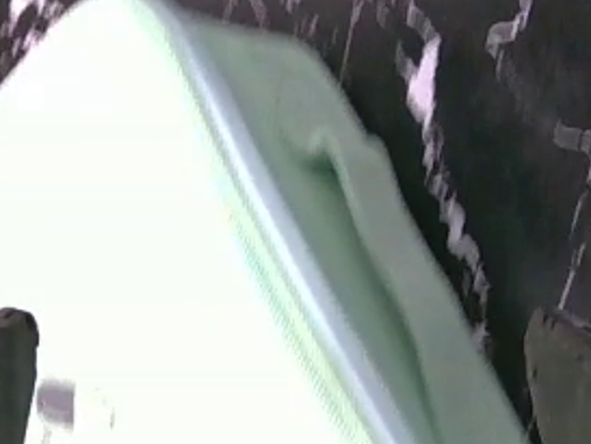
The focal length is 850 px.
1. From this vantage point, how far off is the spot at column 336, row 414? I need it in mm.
Looks like 245 mm.
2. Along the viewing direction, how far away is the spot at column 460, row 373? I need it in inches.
Its depth is about 11.5 in.
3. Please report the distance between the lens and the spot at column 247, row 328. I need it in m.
The camera is 0.257 m from the spot at column 247, row 328.
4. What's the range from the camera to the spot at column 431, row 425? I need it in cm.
Looks like 25.5 cm.
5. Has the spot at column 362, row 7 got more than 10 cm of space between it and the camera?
yes
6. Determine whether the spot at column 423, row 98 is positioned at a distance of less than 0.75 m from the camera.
yes
